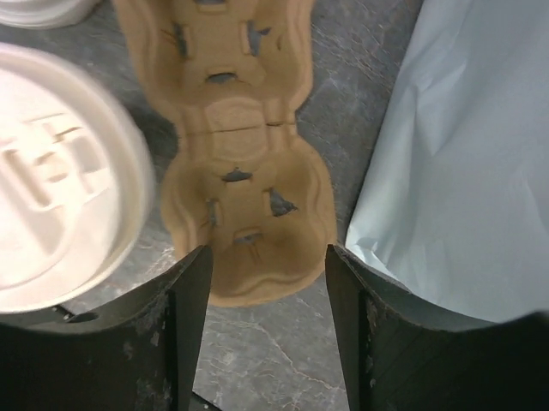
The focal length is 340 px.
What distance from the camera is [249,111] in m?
0.191

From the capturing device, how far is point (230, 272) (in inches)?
8.61

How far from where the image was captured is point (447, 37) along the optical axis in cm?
20.2

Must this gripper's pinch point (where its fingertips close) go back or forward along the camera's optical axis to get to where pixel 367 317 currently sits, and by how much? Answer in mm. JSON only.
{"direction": "back", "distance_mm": 64}

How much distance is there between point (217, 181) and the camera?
0.769ft

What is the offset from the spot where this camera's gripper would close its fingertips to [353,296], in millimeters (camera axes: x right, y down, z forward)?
(25, 6, -52)

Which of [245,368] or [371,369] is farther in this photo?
[245,368]

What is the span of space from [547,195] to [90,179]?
0.150 m

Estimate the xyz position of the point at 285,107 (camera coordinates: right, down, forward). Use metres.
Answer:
(0.007, -0.059, 0.200)

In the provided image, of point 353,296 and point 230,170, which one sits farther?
point 230,170

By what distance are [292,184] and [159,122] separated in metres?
0.096

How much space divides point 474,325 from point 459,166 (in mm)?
107

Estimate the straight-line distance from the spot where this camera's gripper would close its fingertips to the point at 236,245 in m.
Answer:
0.096

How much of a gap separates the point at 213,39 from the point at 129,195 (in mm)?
144

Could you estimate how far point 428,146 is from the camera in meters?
0.176

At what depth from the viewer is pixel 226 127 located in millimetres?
190

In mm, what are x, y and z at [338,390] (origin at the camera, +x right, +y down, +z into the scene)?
(60, 168, 303)

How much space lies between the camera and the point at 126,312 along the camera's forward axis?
77mm

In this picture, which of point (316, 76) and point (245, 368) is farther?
point (245, 368)

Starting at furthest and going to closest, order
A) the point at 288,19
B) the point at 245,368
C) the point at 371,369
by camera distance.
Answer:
the point at 245,368, the point at 288,19, the point at 371,369

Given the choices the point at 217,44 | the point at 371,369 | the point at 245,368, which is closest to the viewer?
the point at 371,369

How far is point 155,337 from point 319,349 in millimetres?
241

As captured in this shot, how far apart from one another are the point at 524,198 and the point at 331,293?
0.260ft

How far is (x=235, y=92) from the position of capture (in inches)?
7.86

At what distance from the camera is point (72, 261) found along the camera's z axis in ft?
0.367

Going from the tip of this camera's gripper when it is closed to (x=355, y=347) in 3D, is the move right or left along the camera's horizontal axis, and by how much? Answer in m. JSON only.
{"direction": "right", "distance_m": 0.026}

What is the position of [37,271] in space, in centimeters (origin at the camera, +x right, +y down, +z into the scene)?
(-7.9, 2.2, 11.1)
